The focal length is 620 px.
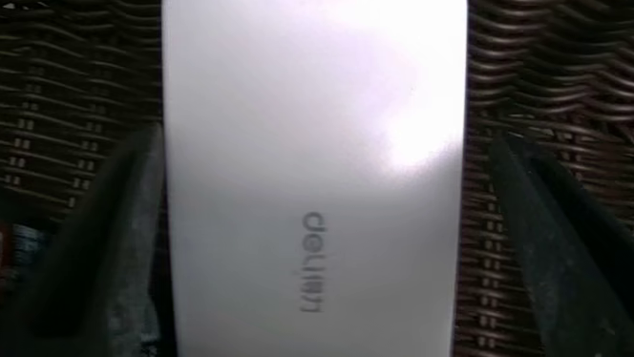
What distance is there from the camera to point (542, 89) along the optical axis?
190mm

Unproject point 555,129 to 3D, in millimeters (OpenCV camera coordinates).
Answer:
(75, -16, 199)

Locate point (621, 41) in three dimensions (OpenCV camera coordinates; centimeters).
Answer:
(7.8, -3.5, 16.2)

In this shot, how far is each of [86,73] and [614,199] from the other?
17.0 centimetres

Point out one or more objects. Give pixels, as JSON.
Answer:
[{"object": "white case", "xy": [317, 204]}]

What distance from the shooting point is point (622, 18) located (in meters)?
0.152

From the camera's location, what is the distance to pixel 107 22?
18.5 centimetres

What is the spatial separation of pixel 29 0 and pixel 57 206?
0.063m

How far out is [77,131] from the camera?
18.5 centimetres

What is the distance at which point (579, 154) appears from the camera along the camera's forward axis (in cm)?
19.9

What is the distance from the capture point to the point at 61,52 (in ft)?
0.617

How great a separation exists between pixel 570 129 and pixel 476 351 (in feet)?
0.248

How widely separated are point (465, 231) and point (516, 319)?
0.030m

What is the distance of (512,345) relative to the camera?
0.187 m

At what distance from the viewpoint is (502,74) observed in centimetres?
18.4
